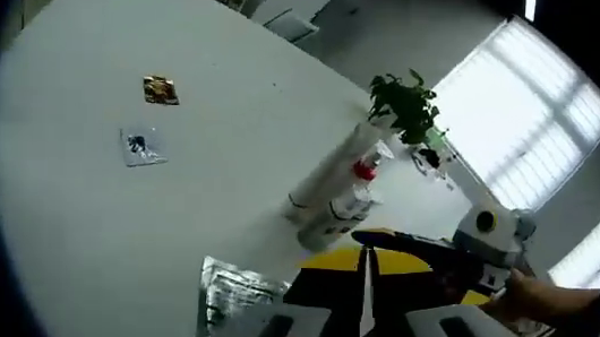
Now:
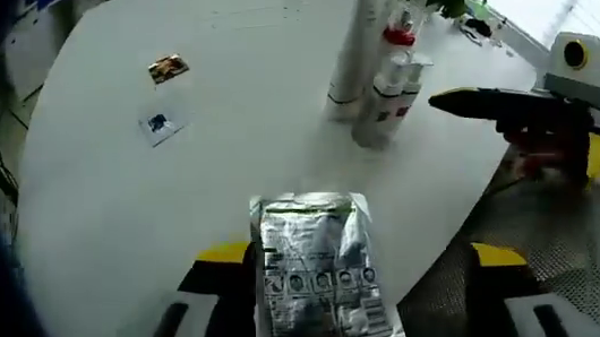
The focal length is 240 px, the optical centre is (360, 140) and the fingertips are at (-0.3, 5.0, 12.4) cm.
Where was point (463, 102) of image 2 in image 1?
[380, 240]
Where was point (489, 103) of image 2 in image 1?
[402, 245]
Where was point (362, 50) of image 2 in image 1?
[332, 174]
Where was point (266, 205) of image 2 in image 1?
[218, 270]
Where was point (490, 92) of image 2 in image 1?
[405, 237]
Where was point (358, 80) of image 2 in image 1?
[317, 193]
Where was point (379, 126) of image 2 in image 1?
[324, 237]
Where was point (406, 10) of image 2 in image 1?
[378, 150]
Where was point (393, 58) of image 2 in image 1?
[355, 191]
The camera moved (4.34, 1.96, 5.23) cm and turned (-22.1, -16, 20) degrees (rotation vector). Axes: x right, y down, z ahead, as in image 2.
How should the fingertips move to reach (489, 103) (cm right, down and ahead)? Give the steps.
In image 1: (402, 245)
Lens distortion: too large to triangulate
Depth by eye ≈ 19.5 cm
Right of the camera ≈ 11.8 cm
Down from the camera ≈ -3.4 cm
Offset = (right, down, depth) - fingertips = (11.8, -3.4, 19.5) - (-0.3, 5.0, 12.4) = (12.1, -8.4, 7.1) cm
Would closing now pinch that exact spot? no
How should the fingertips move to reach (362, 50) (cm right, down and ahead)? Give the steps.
In image 1: (332, 174)
Lens distortion: small
Corrected for the turn = (332, 174) rotated by (22.1, 16, -20) degrees = (396, 77)
Shift in x = 396 - 362 = 34 px
Pixels from centre = 396 - 360 = 36 px
Depth = (focal length · move right - pixels from centre · move ahead) / shift = (240 · 4.34 - 36 · 5.23) / 34 = (1041.6 - 188.28) / 34 = 853.32 / 34 = 25.1 cm
Right of the camera ≈ 0.2 cm
Down from the camera ≈ -10.0 cm
Offset = (right, down, depth) - fingertips = (0.2, -10.0, 25.1) - (-0.3, 5.0, 12.4) = (0.5, -15.0, 12.7) cm
Would closing now pinch that exact spot? no
